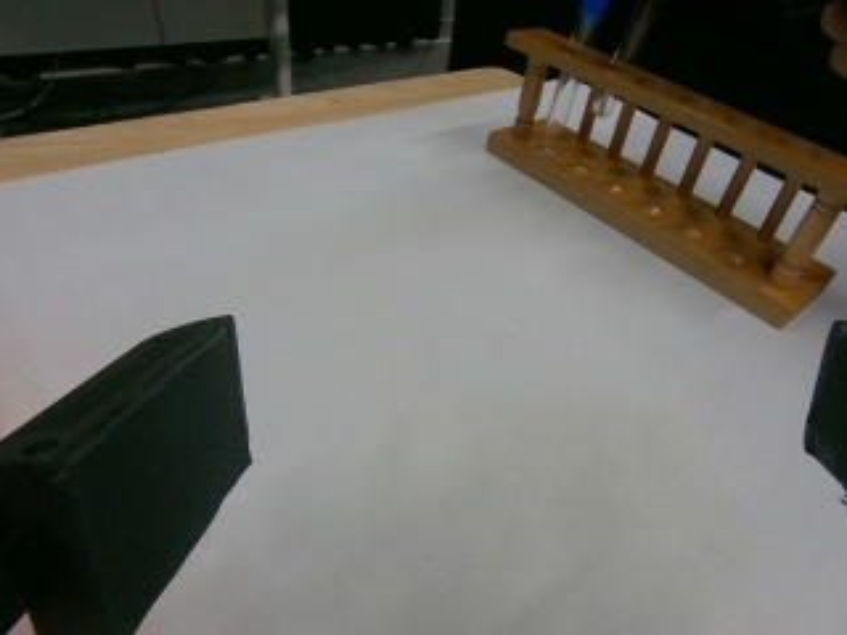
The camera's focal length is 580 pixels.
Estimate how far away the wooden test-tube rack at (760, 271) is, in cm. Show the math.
Real size ~ 9.1 cm
Edges: (640, 245), (705, 97)
Size in pixels = sqrt((705 - 640)**2 + (245 - 97)**2) = 162 px
Depth = focal length * real size / size in pixels = 580 * 9.1 / 162 = 32.6 cm
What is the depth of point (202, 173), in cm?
35.1
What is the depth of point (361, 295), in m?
0.288
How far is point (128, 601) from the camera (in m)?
0.063
